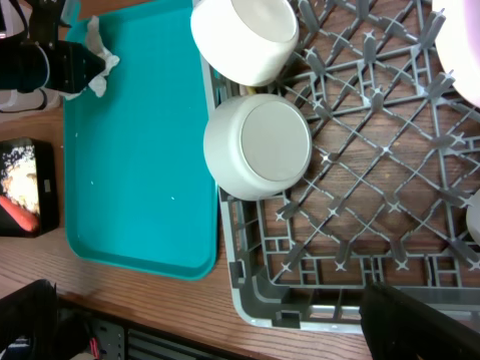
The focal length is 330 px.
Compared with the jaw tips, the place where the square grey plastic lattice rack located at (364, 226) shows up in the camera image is higher.
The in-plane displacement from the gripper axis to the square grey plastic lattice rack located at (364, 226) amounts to 0.18 metres right and 0.13 metres down.
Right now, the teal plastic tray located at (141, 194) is 0.44 metres from the gripper tips.
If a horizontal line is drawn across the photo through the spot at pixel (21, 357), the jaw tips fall above it.
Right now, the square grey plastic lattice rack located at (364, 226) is 0.33 metres from the gripper tips.
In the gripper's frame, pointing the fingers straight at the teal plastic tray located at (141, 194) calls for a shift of 0.11 metres left and 0.17 metres down.
